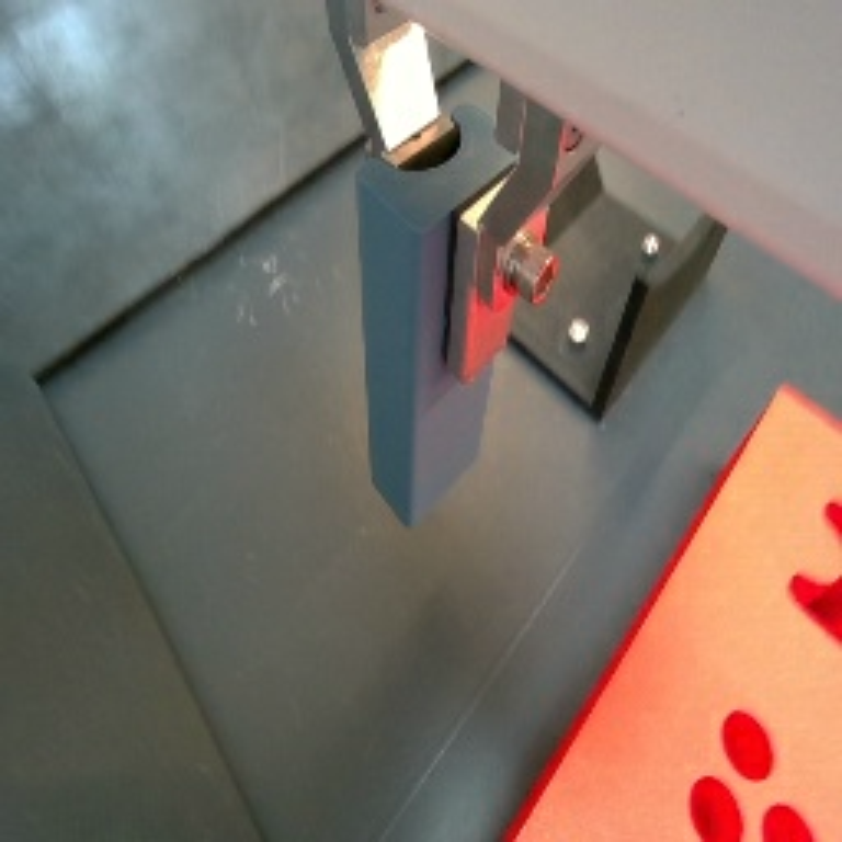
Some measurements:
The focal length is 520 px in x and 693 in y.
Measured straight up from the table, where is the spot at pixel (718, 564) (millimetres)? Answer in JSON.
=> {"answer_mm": 50}
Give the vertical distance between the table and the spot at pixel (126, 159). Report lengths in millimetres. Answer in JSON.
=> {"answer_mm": 47}
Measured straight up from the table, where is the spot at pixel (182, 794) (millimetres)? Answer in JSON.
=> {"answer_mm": 24}
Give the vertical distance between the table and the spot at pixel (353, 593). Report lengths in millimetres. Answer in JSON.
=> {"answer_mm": 0}
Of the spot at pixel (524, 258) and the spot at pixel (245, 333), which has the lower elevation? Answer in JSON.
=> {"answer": "spot at pixel (245, 333)"}
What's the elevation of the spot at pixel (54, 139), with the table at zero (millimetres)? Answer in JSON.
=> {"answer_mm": 61}
